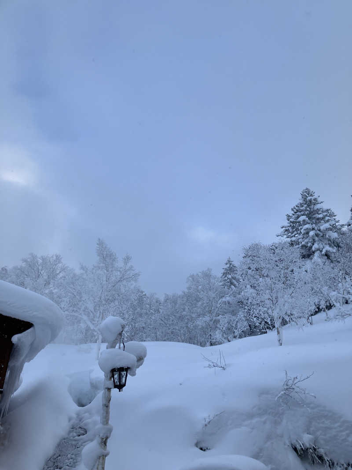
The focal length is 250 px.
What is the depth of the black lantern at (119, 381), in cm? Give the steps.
Opposite edges: (120, 367), (120, 391)
Physical size ≈ 39.6 cm
Apparent size = 391 - 367 = 24 px
Distance = focal length × physical size / apparent size = 250 × 39.6 / 24 = 412.5 cm
